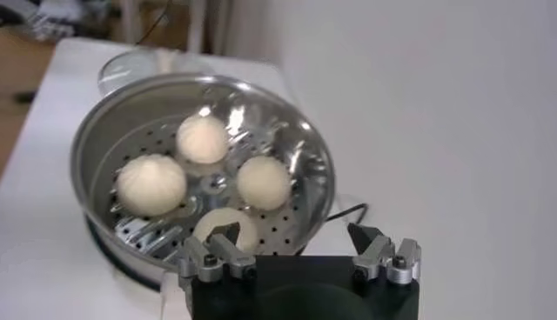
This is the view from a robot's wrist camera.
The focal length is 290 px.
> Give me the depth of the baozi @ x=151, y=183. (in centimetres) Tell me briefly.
In camera coordinates, the baozi @ x=151, y=183 has a depth of 32.2 cm.
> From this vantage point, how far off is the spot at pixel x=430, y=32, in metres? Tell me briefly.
From the lens, the spot at pixel x=430, y=32 is about 0.414 m away.
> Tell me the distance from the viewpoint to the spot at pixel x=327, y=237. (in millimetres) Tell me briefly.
The z-distance from the camera to the spot at pixel x=327, y=237 is 557 mm.
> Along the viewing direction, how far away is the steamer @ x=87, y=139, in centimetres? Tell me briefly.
The steamer @ x=87, y=139 sits 31.0 cm from the camera.
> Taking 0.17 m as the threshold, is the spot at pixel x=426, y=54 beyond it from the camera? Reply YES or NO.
YES.
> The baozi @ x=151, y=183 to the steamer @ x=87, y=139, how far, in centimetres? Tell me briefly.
Measured in 3D, the distance from the baozi @ x=151, y=183 to the steamer @ x=87, y=139 is 8.3 cm.
